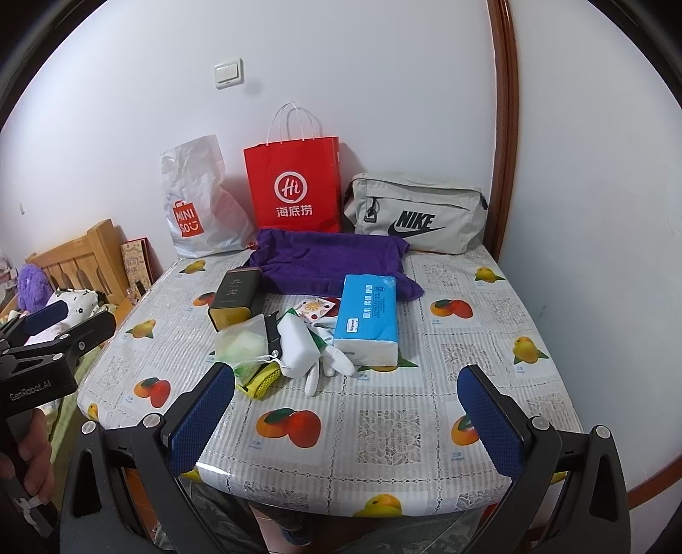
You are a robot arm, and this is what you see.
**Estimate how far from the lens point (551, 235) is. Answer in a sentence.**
As far as I can tell, point (551, 235) is 49.6 centimeters from the camera.

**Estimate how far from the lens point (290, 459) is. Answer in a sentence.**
As far as I can tell, point (290, 459) is 25.6 centimeters from the camera.

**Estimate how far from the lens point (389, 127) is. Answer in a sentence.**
As far as I can tell, point (389, 127) is 62.5 centimeters from the camera.

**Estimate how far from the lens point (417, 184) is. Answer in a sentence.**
As far as I can tell, point (417, 184) is 59.3 centimeters from the camera.

